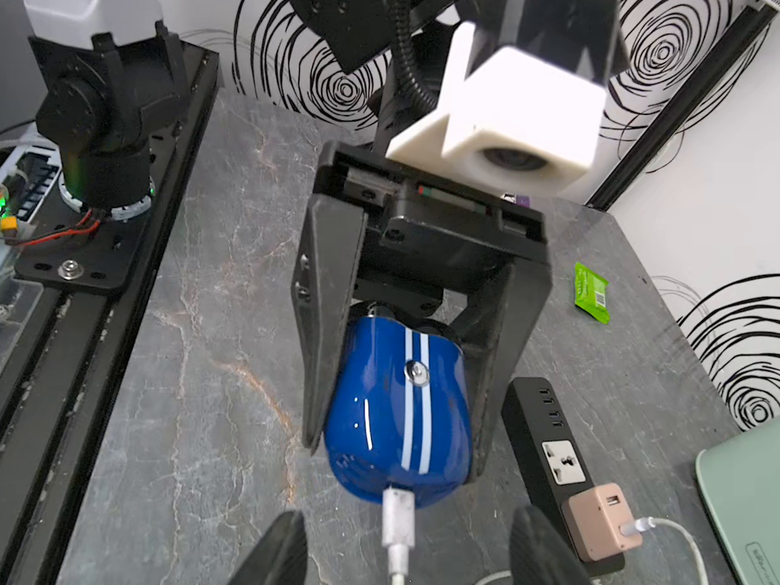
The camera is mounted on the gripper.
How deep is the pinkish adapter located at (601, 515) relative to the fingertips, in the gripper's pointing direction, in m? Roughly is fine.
0.15 metres
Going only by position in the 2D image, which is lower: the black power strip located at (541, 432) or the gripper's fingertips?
the gripper's fingertips
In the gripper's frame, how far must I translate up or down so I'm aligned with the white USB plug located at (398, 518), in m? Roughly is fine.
down: 0.04 metres
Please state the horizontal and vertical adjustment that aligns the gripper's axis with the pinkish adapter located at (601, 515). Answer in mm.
right: 137 millimetres / down: 195 millimetres
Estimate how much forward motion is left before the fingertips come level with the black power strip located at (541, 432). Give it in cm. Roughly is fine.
24 centimetres
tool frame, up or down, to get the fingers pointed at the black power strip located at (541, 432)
down
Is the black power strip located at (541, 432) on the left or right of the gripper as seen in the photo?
right
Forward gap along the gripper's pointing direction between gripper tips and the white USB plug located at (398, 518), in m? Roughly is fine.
0.03 metres
